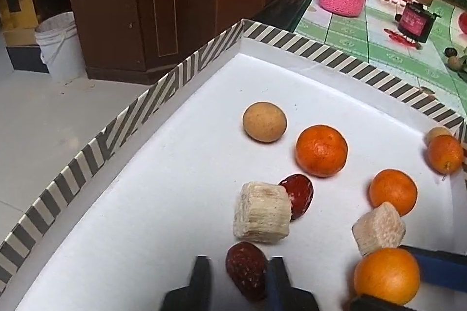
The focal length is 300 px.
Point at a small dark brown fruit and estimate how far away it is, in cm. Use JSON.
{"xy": [244, 263], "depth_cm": 13.1}
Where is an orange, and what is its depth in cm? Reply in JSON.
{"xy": [388, 274], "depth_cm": 12.2}
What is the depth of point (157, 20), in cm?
123.3
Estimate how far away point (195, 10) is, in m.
1.253
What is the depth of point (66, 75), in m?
1.477
